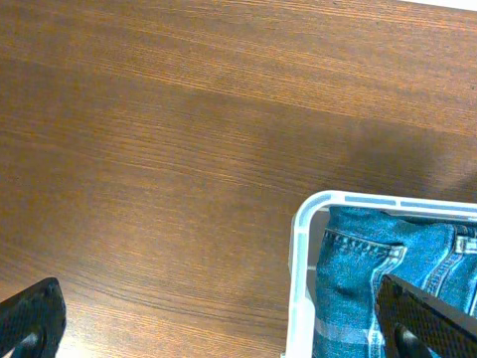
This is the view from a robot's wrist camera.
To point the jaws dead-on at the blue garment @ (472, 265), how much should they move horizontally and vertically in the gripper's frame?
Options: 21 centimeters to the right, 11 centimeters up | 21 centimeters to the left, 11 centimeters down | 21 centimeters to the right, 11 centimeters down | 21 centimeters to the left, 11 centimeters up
21 centimeters to the right, 11 centimeters down
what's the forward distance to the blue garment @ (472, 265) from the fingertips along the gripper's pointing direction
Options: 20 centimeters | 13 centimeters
13 centimeters
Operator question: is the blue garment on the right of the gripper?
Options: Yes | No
Yes
